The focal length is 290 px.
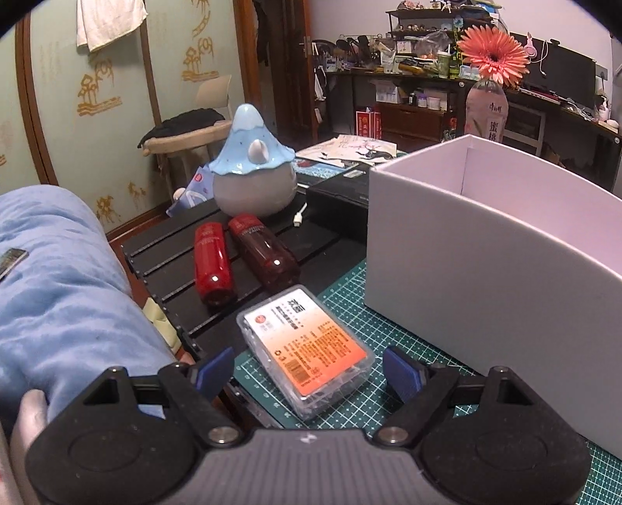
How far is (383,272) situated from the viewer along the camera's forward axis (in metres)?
0.199

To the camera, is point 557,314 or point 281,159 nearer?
point 557,314

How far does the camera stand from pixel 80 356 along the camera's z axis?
181 mm

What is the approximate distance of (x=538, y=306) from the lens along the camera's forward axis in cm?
11.8

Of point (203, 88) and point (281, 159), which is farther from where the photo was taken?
point (203, 88)

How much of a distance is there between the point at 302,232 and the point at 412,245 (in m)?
0.179

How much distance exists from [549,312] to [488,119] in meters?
0.318

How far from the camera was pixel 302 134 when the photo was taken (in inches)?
92.79

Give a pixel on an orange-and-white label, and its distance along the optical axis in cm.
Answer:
[307,344], 17.1 cm

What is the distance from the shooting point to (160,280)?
28.1 centimetres

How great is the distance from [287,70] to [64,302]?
2.921 m

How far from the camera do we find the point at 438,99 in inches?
56.89

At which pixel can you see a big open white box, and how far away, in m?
[485, 272], 0.136 m

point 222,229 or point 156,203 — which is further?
point 156,203

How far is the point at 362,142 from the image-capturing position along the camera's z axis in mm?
460

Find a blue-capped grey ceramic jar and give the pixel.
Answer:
(254,174)

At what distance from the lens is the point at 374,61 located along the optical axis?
1649mm

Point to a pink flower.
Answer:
[495,56]

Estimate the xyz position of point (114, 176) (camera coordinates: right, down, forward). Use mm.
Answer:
(-1102, -603, 1291)

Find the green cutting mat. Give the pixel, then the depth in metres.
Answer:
(350,288), 0.250 metres

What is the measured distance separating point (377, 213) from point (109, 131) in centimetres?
167.7

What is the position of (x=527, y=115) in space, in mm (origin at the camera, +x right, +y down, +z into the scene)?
(1341, -1025, 1165)
